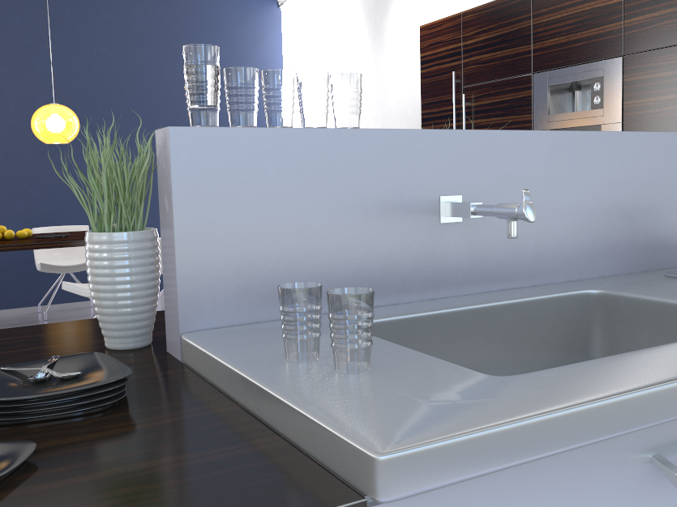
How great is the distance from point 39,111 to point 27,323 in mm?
1901

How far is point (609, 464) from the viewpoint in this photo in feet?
3.12

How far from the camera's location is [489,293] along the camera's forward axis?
1.71 meters

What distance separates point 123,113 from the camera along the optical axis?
7.48 metres

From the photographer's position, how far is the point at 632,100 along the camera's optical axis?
14.3 feet

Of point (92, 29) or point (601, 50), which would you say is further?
point (92, 29)

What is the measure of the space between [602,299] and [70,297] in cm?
658

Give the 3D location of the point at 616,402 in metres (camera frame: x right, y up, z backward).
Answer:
(0.36, -0.19, -0.91)

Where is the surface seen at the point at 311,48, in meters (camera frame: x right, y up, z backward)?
(-0.31, 2.36, -8.26)

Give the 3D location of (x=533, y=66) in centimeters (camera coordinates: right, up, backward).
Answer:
(140, 134, -508)

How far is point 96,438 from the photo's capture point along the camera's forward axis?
985mm

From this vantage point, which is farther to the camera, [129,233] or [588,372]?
[129,233]

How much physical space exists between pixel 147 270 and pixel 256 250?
233mm

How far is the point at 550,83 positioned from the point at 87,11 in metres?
4.75

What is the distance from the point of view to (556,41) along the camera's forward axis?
16.0 feet

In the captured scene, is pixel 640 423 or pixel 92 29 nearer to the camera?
pixel 640 423

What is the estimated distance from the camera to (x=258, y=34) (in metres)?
8.09

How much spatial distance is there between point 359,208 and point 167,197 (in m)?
0.41

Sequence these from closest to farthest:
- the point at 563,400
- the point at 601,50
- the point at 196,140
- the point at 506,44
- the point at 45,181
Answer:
the point at 563,400 < the point at 196,140 < the point at 601,50 < the point at 506,44 < the point at 45,181

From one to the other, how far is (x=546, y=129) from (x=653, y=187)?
3161 millimetres

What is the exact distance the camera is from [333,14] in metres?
7.74

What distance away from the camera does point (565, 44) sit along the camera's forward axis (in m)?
4.81

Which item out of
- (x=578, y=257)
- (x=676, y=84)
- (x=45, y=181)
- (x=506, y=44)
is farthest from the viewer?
(x=45, y=181)
